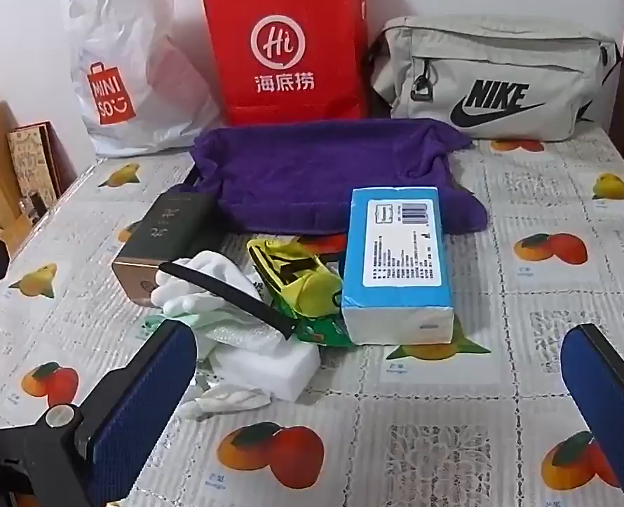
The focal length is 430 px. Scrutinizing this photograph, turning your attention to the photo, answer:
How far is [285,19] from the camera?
21.90 inches

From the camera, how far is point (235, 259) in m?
0.48

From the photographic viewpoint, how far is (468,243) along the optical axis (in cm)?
44.5

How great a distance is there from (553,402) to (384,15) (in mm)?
629

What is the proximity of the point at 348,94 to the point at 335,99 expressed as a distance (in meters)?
0.02

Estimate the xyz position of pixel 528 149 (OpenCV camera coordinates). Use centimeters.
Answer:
(31.7, -15.0, 56.7)

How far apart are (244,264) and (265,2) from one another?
1.228ft

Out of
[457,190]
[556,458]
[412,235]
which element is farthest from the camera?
[457,190]

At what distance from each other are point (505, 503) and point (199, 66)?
2.635ft

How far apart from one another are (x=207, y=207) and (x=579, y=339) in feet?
1.38

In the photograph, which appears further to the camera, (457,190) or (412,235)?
(457,190)

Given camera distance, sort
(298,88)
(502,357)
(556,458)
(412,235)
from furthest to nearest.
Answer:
(298,88) > (412,235) > (502,357) > (556,458)

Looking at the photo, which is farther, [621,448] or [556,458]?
[556,458]

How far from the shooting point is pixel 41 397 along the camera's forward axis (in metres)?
0.36

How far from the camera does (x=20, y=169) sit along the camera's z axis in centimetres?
94.4

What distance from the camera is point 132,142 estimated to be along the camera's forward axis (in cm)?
67.2

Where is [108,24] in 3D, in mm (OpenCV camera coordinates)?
(-320, -324, 530)

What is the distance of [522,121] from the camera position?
0.56 metres

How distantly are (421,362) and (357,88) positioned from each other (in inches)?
17.19

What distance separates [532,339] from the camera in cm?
34.3

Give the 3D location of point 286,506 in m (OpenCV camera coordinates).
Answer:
(-0.025, 0.185, 0.277)

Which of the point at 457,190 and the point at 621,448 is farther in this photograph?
the point at 457,190

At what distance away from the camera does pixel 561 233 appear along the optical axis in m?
0.43
